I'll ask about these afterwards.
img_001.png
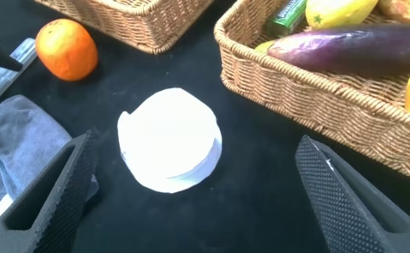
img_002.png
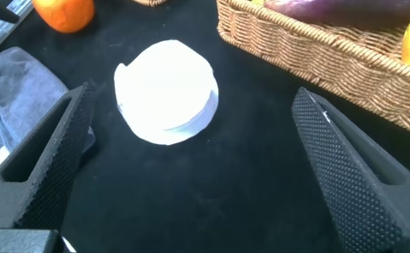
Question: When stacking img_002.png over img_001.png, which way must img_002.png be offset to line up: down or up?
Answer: down

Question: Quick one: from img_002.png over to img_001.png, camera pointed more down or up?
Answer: up

